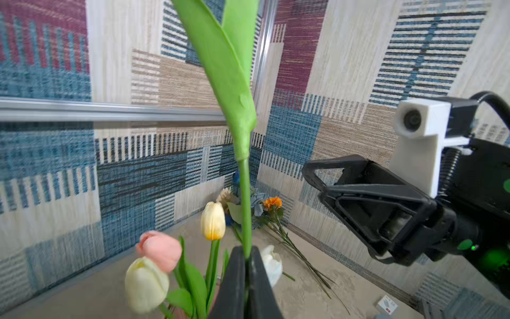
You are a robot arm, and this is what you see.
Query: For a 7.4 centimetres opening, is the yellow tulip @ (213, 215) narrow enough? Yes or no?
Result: Yes
